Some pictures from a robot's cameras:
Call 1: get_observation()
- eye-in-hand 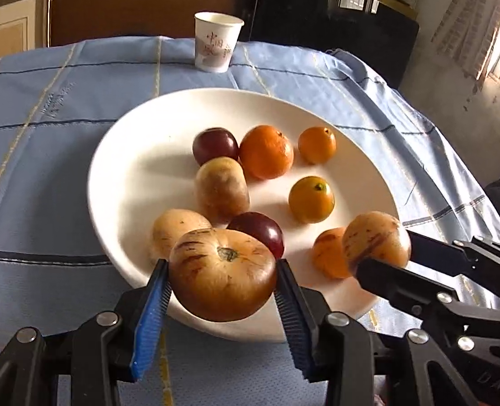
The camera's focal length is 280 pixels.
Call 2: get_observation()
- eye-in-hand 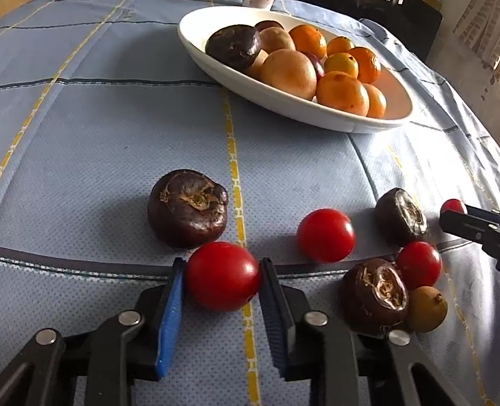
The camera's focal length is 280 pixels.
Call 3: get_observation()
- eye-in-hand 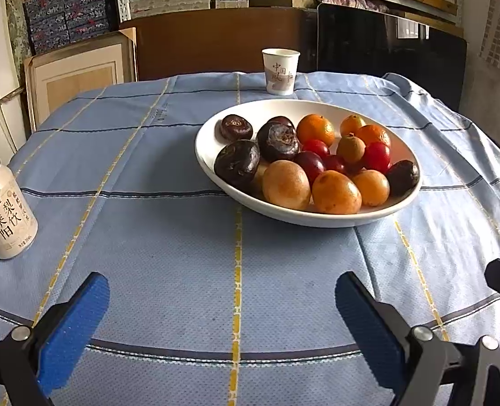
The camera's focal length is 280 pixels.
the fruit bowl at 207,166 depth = 10 in.
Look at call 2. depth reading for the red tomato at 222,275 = 4 in.
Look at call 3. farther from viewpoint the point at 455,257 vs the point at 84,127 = The point at 84,127.
